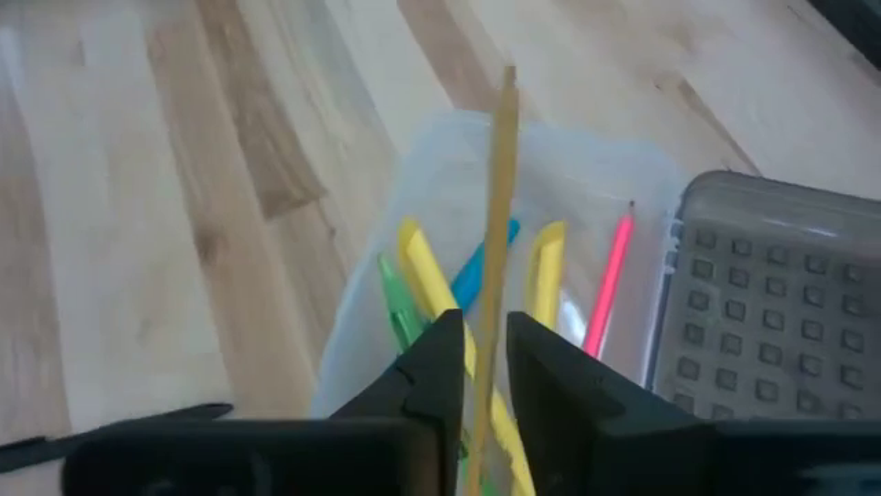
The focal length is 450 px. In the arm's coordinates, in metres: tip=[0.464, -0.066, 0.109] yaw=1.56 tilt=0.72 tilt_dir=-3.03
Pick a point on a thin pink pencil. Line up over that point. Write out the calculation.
Thin pink pencil: pixel (603, 303)
Where the gripper would land: (488, 371)
Gap right in the image ≈ 0.057 m
Gap up in the image ≈ 0.031 m
Image right, in the arm's axes = (cos(yaw), sin(yaw)) = (cos(1.56), sin(1.56)) = (0.011, 1.000)
Image up, in the arm's axes = (-sin(yaw), cos(yaw)) = (-1.000, 0.011)
Move = gap right · image right + gap up · image up = 0.057 · (0.011, 1.000) + 0.031 · (-1.000, 0.011) = (-0.030, 0.057) m
Target = tip + move = (0.464, -0.066) + (-0.030, 0.057) = (0.434, -0.009) m
Distance to move = √((-0.030)² + 0.057²) = 0.064 m
Already lined up (within 0.02 m)? 0.064 ≥ 0.02, so no
